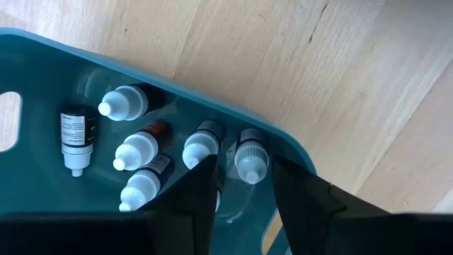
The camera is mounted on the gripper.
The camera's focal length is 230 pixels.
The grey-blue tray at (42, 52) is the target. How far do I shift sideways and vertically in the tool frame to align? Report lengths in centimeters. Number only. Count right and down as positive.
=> [-9.8, -5.0]
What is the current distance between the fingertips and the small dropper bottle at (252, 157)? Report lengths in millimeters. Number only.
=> 7
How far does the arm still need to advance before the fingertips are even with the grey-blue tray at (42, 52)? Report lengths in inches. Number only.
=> 0.7
